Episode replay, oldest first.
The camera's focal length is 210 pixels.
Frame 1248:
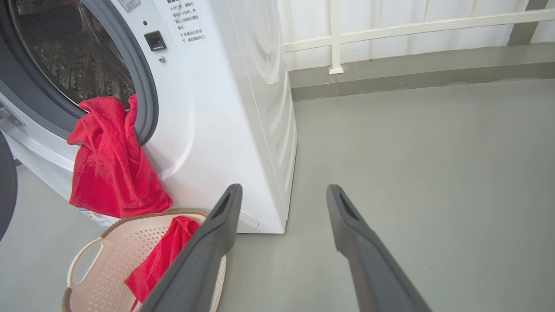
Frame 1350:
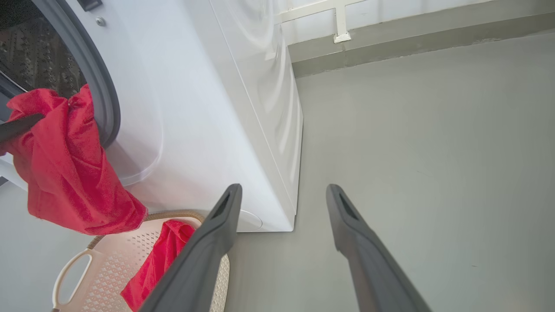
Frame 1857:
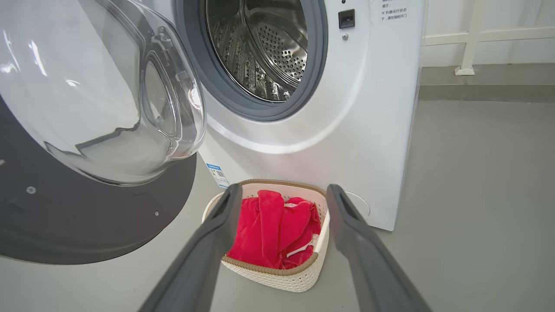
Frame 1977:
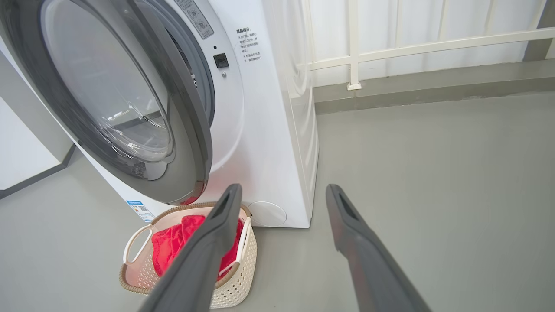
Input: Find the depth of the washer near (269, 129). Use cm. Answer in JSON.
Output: {"estimate_cm": 41.0}
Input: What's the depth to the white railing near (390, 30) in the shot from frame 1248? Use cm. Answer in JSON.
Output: {"estimate_cm": 99.2}
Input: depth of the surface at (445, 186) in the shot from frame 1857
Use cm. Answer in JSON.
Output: {"estimate_cm": 59.8}
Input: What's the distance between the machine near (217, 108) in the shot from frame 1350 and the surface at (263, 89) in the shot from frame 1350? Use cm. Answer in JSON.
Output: {"estimate_cm": 12.8}
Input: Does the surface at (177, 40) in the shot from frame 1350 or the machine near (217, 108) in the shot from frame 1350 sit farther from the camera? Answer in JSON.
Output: {"estimate": "machine near (217, 108) in the shot from frame 1350"}
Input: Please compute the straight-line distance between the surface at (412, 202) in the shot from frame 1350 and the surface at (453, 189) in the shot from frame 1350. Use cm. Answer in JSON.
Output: {"estimate_cm": 9.2}
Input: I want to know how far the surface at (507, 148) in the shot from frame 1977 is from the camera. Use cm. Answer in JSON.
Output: {"estimate_cm": 67.4}
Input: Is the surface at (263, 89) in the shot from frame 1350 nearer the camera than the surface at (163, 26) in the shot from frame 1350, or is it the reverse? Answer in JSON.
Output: {"estimate": "surface at (163, 26) in the shot from frame 1350"}
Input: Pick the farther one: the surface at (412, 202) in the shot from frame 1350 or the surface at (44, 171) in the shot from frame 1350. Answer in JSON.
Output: {"estimate": "surface at (412, 202) in the shot from frame 1350"}
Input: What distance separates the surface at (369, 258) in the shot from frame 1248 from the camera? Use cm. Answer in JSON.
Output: {"estimate_cm": 6.7}
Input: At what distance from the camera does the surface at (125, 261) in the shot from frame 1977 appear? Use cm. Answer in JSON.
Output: {"estimate_cm": 48.8}
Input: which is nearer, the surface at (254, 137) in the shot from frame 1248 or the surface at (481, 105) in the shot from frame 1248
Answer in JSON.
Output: {"estimate": "surface at (254, 137) in the shot from frame 1248"}
